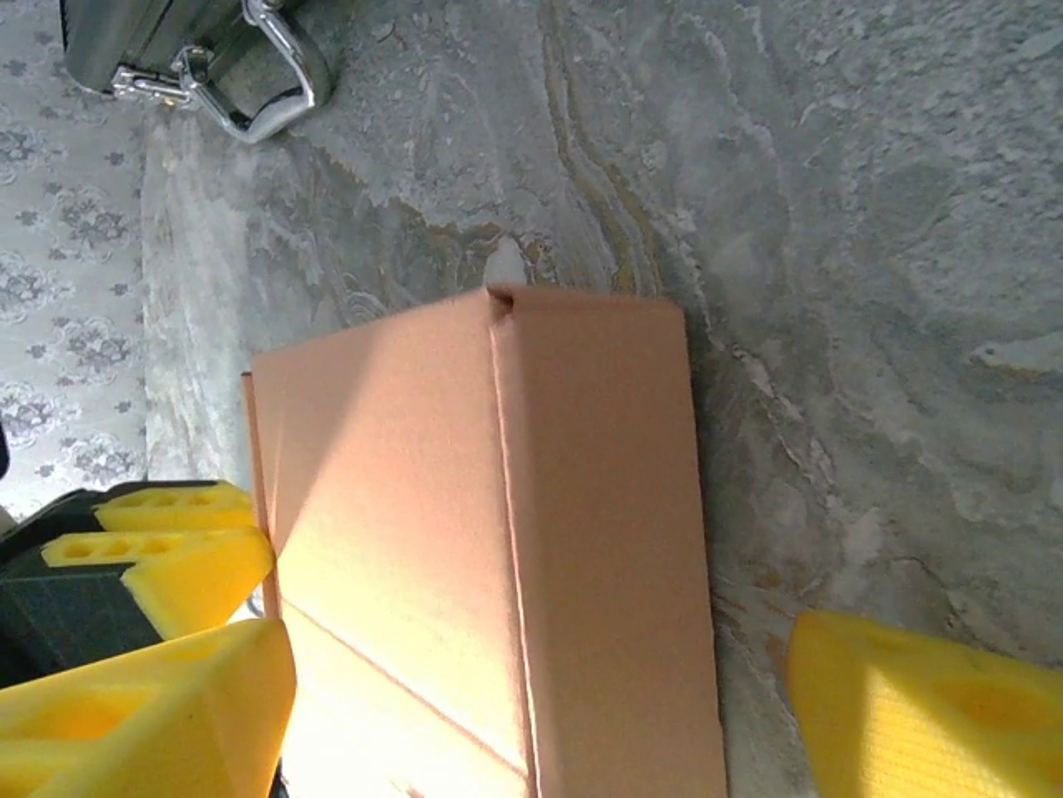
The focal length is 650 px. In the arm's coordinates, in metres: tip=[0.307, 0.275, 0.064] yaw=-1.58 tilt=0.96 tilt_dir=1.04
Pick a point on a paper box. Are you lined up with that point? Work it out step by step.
Paper box: at (497, 517)
Spot straight below the gripper: (600, 625)
Gap right in the picture ≈ -0.009 m
Gap up in the picture ≈ 0.017 m
Picture right, in the arm's axes = (cos(yaw), sin(yaw)) = (cos(-1.58), sin(-1.58)) = (-0.009, -1.000)
Picture up, in the arm's axes = (-sin(yaw), cos(yaw)) = (1.000, -0.009)
Move = gap right × picture right + gap up × picture up = -0.009 × (-0.009, -1.000) + 0.017 × (1.000, -0.009) = (0.017, 0.009) m
Target = tip + move = (0.307, 0.275) + (0.017, 0.009) = (0.324, 0.284) m
Length of the move = √(0.017² + 0.009²) = 0.019 m
Lined up (within 0.02 m)? 0.019 < 0.02, so yes
